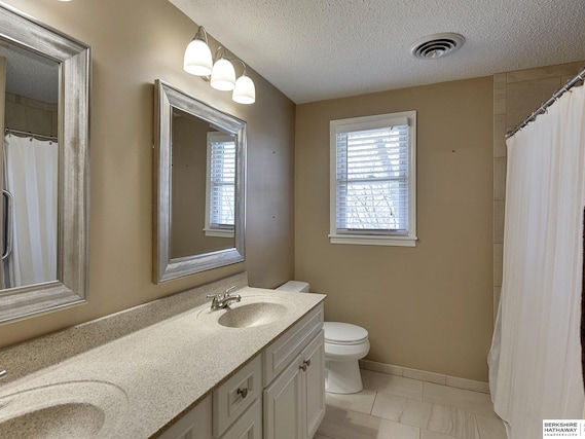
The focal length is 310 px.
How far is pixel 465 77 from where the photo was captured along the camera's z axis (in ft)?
7.66

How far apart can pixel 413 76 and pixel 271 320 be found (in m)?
1.99

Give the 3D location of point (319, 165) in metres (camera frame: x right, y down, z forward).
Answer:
(0.24, -0.49, 2.82)

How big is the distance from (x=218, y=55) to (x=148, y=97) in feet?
1.85

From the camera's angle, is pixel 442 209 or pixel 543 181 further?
pixel 442 209

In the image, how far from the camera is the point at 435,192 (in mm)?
2458

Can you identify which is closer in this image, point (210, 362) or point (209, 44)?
point (210, 362)

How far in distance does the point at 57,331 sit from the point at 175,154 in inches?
34.2

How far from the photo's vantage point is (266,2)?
1516mm

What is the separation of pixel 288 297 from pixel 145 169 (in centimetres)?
103

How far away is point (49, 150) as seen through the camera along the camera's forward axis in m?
1.02

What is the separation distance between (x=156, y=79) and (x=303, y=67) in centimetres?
113

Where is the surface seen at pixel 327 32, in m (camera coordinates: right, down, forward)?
(0.20, -1.05, 1.76)

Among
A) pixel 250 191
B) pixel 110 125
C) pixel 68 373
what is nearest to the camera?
pixel 68 373

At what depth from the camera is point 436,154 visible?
2445mm

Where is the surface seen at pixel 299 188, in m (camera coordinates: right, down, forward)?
(0.07, -0.28, 2.89)

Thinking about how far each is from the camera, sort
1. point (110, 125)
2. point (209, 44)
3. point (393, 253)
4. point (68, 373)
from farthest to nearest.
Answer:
point (393, 253)
point (209, 44)
point (110, 125)
point (68, 373)

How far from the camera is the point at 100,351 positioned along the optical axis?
1.10m

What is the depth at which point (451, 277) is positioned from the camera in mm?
2417

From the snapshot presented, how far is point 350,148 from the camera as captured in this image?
8.92 ft

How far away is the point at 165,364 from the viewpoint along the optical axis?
1.01 metres

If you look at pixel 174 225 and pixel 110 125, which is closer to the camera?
pixel 110 125

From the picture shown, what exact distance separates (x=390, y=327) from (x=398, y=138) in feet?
5.10
